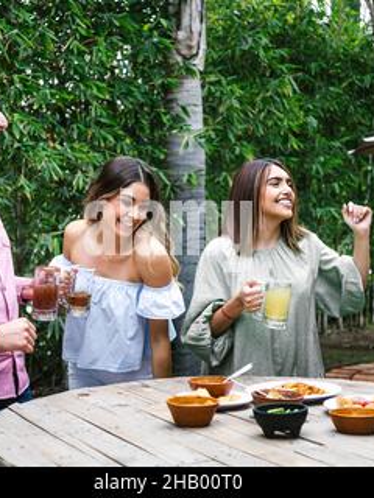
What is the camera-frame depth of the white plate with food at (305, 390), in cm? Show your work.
Edges: (247, 388), (341, 392)
Real size parallel to the image plane ≈ 27.1 cm
Size in pixels = √((341 − 247)² + (392 − 388)²) = 94 px
Focal length ≈ 780 px
Distance from the camera = focal length × real size / size in pixels = 780 × 27.1 / 94 = 224.9 cm
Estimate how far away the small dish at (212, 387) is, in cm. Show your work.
Edges: (188, 385), (232, 385)
Real size parallel to the image plane ≈ 12.3 cm
Size in pixels = 232 − 188 = 44 px
Distance from the camera = focal length × real size / size in pixels = 780 × 12.3 / 44 = 218.0 cm
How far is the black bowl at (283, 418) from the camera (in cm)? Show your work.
Edges: (252, 413), (308, 413)
Real size parallel to the image plane ≈ 12.7 cm
Size in pixels = 308 − 252 = 56 px
Distance from the camera = focal length × real size / size in pixels = 780 × 12.7 / 56 = 176.9 cm
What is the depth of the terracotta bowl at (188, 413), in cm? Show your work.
Edges: (166, 406), (217, 406)
Real size parallel to the image plane ≈ 12.5 cm
Size in pixels = 217 − 166 = 51 px
Distance from the camera = focal length × real size / size in pixels = 780 × 12.5 / 51 = 191.2 cm
